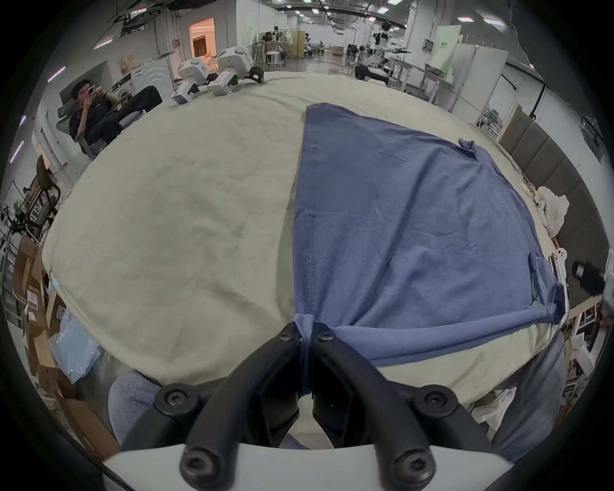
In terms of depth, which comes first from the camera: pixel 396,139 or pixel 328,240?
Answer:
pixel 328,240
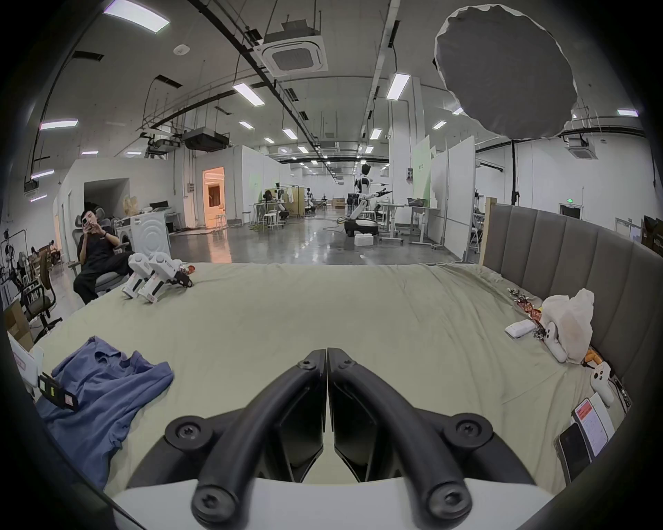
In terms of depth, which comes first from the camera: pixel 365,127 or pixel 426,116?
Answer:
pixel 426,116
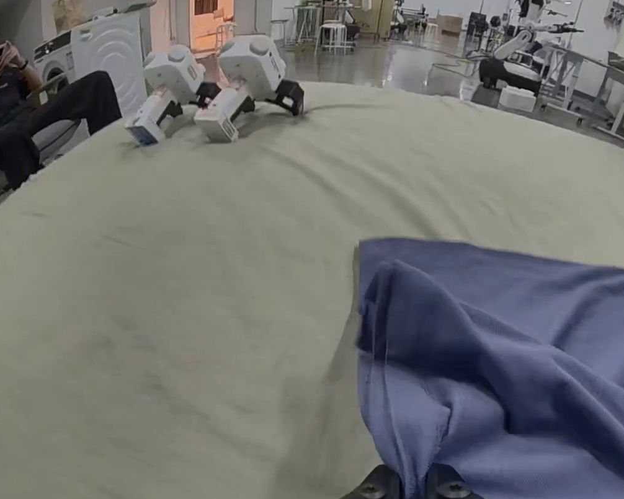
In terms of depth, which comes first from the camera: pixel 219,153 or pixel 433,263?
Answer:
pixel 433,263
